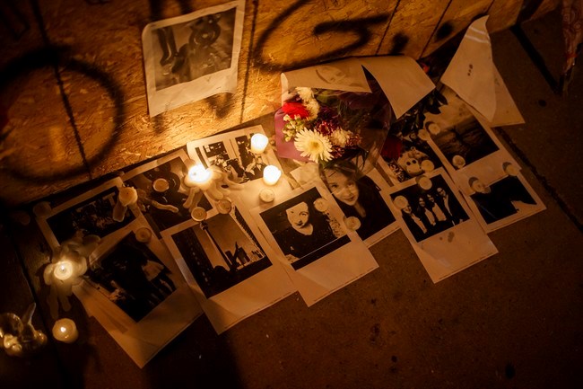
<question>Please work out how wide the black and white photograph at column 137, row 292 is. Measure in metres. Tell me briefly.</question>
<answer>Just about 0.22m.</answer>
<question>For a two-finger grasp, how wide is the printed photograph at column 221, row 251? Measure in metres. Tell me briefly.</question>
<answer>Close to 0.21m.</answer>
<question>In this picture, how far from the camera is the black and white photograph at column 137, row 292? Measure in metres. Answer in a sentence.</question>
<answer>That's 1.30m.</answer>
